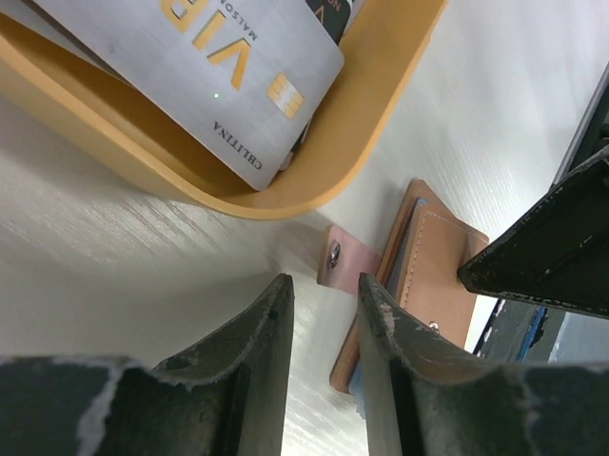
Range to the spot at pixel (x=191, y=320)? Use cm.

13.1 cm

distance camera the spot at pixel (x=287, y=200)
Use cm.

10.3 cm

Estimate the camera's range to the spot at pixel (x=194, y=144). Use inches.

4.7 in

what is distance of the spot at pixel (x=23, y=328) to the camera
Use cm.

10.3 cm

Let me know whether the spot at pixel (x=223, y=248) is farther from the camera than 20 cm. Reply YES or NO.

NO

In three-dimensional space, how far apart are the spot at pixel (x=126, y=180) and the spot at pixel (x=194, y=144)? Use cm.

2.1 cm

